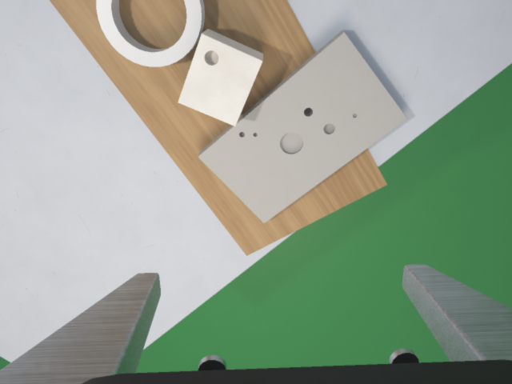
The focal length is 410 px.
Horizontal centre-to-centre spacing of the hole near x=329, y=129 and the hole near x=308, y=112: 1.2 inches
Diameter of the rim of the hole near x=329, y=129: 0.5 inches
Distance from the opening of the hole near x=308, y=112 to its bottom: 0.5 inches
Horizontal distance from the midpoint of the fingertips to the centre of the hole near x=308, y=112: 2.5 inches
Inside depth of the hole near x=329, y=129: 0.2 inches
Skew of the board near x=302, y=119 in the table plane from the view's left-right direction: 41 degrees
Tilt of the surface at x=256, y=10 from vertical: 90 degrees
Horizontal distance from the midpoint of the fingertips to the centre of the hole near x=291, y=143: 3.5 inches
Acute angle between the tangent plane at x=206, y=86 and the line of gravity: 90 degrees
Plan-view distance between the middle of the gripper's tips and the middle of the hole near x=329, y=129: 3.8 inches
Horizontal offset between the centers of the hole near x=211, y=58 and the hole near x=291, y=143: 5.2 inches
